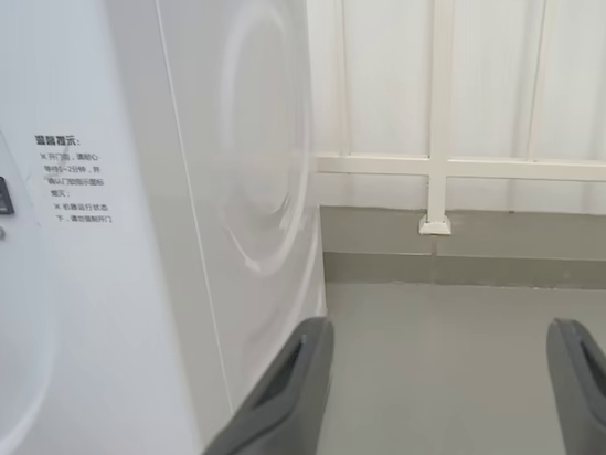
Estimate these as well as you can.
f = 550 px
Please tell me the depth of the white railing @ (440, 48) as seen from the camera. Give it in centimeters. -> ~92.6 centimeters.
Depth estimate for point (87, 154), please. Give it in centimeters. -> ~28.7 centimeters.
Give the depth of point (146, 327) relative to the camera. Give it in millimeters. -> ~324 millimeters.
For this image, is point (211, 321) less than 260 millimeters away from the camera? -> No.
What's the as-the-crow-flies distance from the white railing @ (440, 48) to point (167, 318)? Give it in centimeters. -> ~77.3 centimeters.
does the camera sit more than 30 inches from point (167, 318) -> No.
